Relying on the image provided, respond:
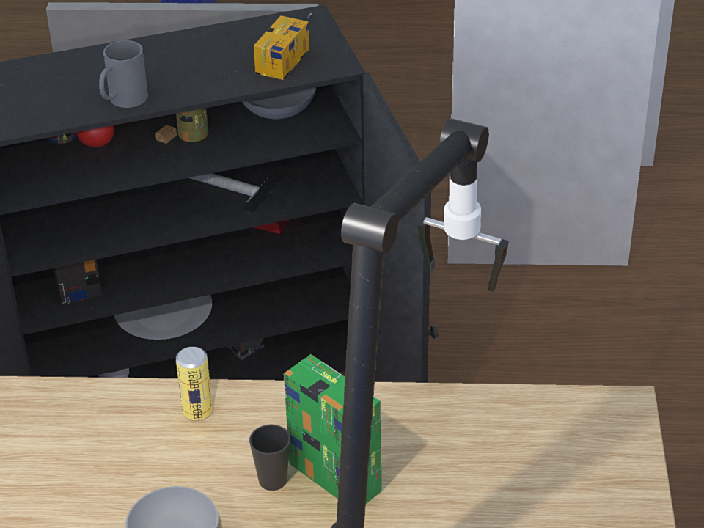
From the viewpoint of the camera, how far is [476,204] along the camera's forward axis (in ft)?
7.779

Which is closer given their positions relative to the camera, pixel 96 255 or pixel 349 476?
pixel 349 476

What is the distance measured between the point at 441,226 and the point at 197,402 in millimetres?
575

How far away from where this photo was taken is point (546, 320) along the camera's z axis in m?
3.965

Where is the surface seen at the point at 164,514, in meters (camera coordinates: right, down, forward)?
(-0.306, 0.409, 2.562)

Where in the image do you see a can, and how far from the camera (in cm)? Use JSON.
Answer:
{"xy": [194, 383], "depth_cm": 267.4}

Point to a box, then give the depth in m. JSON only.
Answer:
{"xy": [323, 424], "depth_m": 2.505}

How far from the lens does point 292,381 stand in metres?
2.510

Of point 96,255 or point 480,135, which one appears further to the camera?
point 96,255

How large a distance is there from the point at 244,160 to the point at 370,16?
187.6 centimetres

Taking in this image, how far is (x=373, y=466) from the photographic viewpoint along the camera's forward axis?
2.544 metres

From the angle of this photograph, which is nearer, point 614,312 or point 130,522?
point 130,522

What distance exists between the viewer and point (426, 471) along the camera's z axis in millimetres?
2636

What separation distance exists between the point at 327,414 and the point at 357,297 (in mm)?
476

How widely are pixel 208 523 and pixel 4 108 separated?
1.121 meters

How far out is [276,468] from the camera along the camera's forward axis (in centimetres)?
256.6

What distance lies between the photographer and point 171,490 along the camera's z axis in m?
2.566

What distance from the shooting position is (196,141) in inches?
133.99

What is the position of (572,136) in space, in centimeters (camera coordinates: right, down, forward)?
(54.3, -31.3, 386.1)
